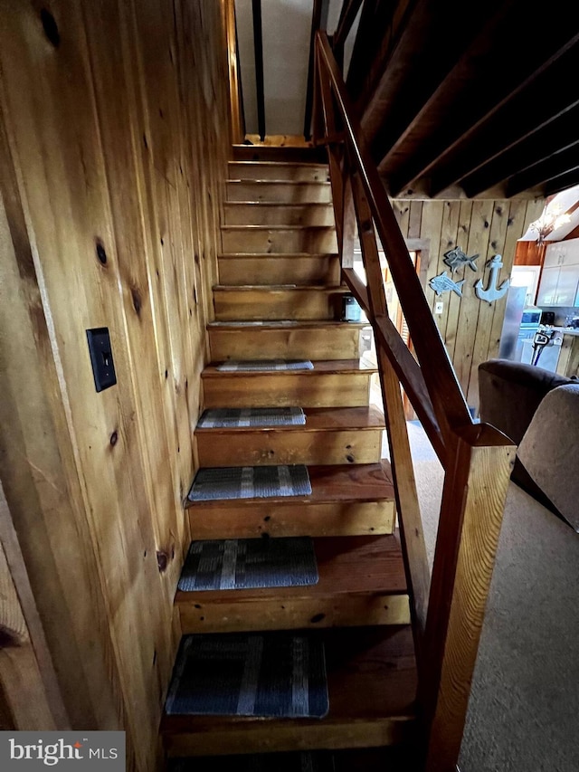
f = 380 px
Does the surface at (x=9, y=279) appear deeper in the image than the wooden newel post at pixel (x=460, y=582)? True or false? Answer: False
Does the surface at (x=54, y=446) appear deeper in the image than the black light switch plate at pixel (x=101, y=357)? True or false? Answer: False
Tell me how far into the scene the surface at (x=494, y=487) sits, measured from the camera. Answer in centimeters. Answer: 71.5 centimeters
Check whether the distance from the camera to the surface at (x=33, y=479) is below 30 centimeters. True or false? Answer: False
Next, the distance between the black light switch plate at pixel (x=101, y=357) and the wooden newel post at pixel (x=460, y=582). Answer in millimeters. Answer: 852 millimeters
